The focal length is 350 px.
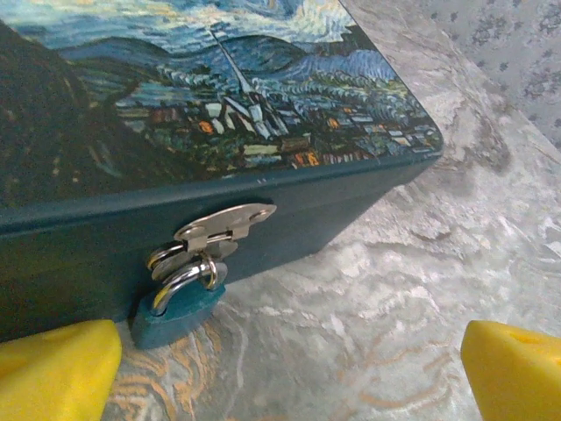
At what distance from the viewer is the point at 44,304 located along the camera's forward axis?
0.08 meters

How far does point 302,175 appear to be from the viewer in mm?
76

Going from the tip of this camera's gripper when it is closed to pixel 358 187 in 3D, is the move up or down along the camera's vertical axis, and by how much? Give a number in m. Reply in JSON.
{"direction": "up", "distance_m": 0.042}

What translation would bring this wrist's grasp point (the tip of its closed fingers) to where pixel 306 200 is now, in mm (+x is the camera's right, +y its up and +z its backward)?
(4, 38, 7)

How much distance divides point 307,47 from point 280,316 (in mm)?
97

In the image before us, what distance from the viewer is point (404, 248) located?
195 mm

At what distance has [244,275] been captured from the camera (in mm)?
134

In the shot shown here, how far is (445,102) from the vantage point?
353 millimetres

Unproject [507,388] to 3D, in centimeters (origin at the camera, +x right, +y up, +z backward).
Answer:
(5.0, -3.9, -7.5)

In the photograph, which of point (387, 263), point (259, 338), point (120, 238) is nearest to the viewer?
point (120, 238)

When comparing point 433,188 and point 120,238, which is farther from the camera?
point 433,188

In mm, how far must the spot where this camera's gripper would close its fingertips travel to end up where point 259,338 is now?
38

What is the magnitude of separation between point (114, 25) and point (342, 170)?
0.06 meters

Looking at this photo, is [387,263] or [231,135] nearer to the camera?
[231,135]

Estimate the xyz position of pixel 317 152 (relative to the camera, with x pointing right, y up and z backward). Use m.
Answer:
(0.008, 0.014, -0.080)

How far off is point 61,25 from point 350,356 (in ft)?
0.46

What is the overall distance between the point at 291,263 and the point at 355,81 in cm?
8.1

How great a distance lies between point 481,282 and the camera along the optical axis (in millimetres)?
212

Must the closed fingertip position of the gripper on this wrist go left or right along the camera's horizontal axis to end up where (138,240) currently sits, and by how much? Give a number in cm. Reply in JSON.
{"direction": "left", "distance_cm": 2.9}

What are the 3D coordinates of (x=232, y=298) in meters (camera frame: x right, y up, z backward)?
(-0.020, -0.033, -0.131)

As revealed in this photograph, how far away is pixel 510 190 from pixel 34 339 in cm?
35.2

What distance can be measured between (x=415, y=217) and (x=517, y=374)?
150mm

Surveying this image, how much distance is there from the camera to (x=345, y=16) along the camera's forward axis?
134 mm

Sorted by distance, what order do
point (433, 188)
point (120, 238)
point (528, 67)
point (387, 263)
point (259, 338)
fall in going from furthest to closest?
point (528, 67) → point (433, 188) → point (387, 263) → point (259, 338) → point (120, 238)

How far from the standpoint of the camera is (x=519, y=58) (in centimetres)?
50.8

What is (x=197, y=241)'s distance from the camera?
0.249 ft

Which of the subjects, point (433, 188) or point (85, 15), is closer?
point (85, 15)
